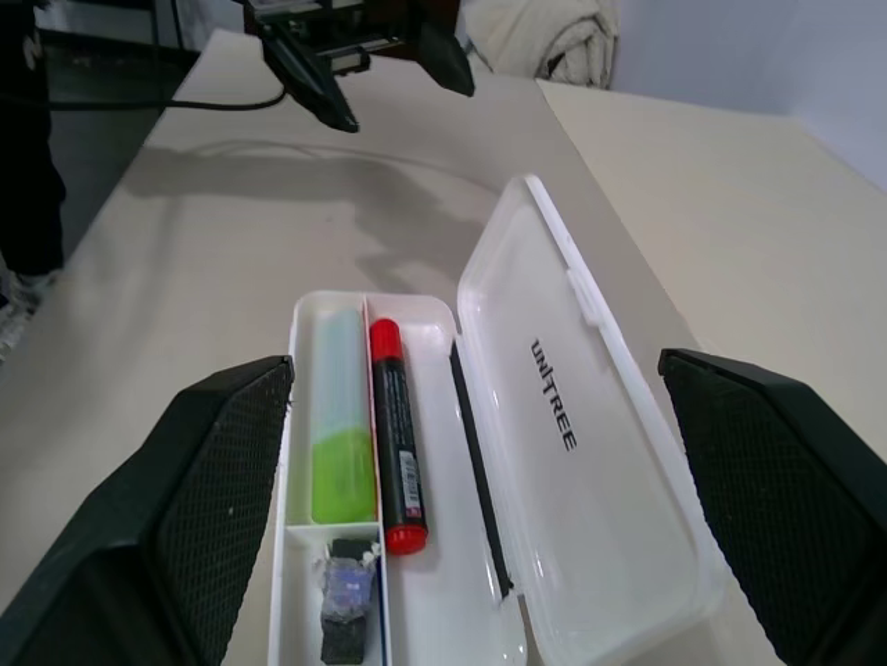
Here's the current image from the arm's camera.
1. need width of the red marker at (394, 432)
Answer in centimetres. Reply in plain English.
I'd say 1.5cm.
2. Now find how far the green-capped marker at (343, 434) is from the red marker at (394, 432). Answer in centimetres. Reply in plain English.
The distance is about 2.2cm.
3. Work out how far the green-capped marker at (343, 434) is from the camera's viewpoint. Answer in centimetres. Reply in plain English.
It's roughly 22.6cm from the lens.
